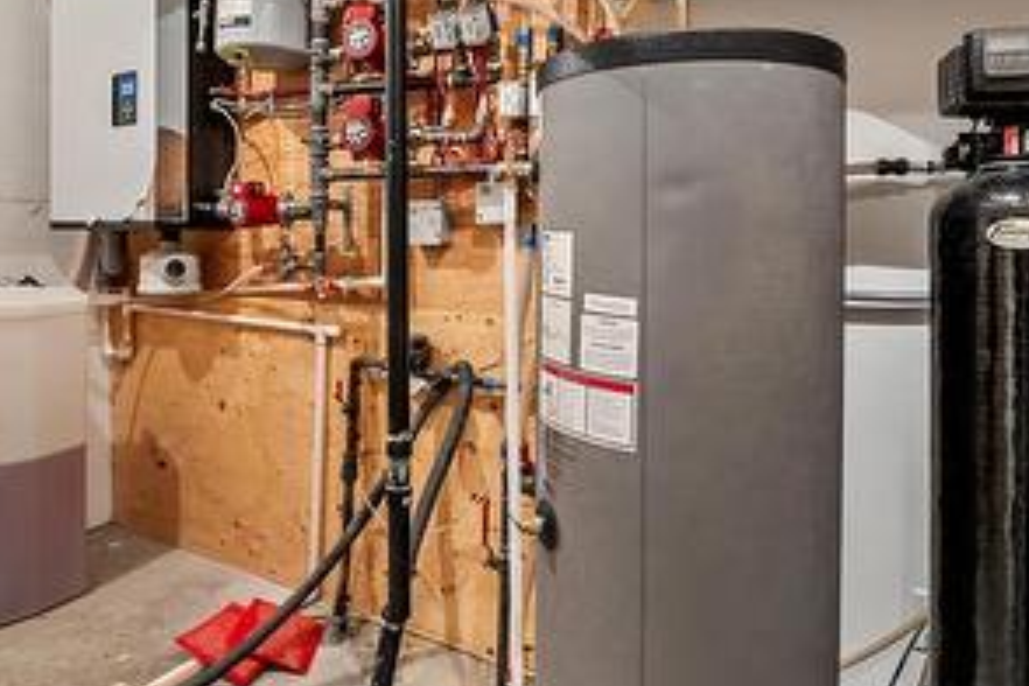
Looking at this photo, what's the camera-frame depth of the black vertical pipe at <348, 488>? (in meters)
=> 2.1
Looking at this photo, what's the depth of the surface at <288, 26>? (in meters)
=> 2.1
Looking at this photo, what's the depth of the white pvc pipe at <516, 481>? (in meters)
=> 1.6
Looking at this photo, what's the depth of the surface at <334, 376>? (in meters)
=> 2.2
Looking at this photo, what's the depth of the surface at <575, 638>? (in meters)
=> 1.3
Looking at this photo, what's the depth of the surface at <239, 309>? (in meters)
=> 2.4
